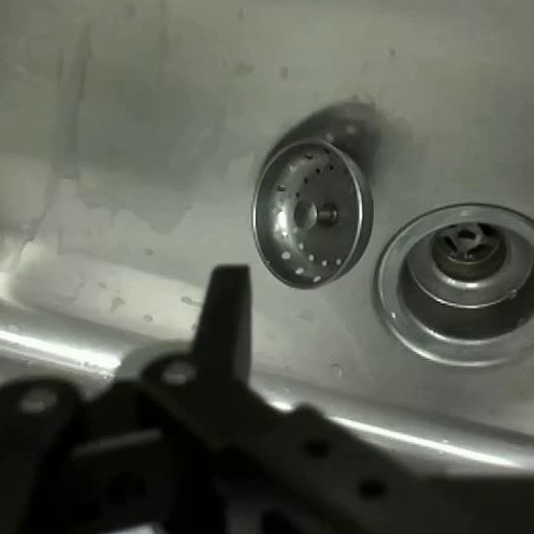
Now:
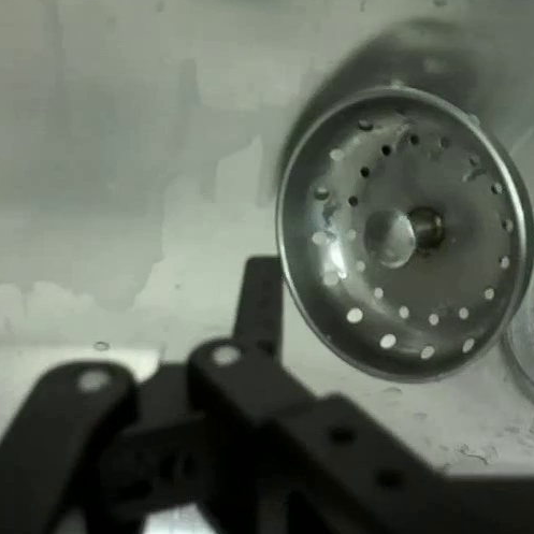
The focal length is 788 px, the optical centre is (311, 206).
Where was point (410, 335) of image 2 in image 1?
[310, 269]
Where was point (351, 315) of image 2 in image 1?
[284, 255]
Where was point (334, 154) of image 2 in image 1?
[291, 167]
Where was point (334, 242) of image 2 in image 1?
[283, 214]
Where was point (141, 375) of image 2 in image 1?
[167, 274]
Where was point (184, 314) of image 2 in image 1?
[198, 240]
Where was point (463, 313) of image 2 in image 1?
[338, 262]
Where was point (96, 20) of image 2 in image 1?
[180, 80]
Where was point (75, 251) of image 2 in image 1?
[145, 196]
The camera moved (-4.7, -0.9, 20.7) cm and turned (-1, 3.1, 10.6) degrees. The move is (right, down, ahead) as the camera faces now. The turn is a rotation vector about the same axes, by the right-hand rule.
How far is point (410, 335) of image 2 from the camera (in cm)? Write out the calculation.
In image 1: (310, 269)
Lens distortion: small
Corrected for the turn = (310, 269) rotated by (1, -3.1, -10.6) degrees = (278, 258)
Disparity in x = 278 − 410 = -132 px
Pixels from centre = 278 − 311 = -33 px
Depth = (focal length × move right − pixels from centre × move ahead) ÷ disparity = (788 × (-4.7) − (-33) × 20.7) ÷ (-132) = (-3703.6 − (-683.1)) ÷ (-132) = -3020.5 ÷ (-132) = 22.9 cm
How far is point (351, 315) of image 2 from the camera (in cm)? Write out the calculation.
In image 1: (284, 255)
Lens distortion: small
Corrected for the turn = (284, 255) rotated by (1, -3.1, -10.6) degrees = (250, 249)
Disparity in x = 250 − 351 = -101 px
Pixels from centre = 250 − 311 = -61 px
Depth = (focal length × move right − pixels from centre × move ahead) ÷ disparity = (788 × (-4.7) − (-61) × 20.7) ÷ (-101) = (-3703.6 − (-1262.7)) ÷ (-101) = -2440.9 ÷ (-101) = 24.2 cm
